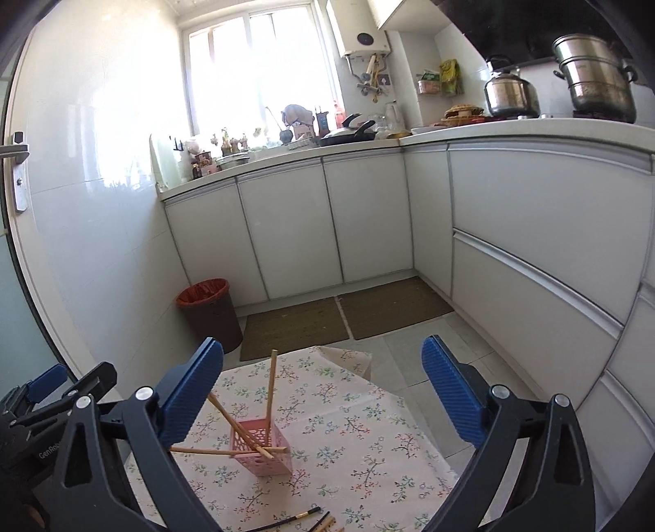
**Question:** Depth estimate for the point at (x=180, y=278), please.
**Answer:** 111.7 cm

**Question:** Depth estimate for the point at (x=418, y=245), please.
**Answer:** 121.2 cm

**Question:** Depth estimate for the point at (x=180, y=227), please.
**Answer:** 108.5 cm

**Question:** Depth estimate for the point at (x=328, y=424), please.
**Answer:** 41.9 cm

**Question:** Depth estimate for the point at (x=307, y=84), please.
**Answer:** 144.0 cm

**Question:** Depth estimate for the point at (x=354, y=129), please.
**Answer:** 118.4 cm

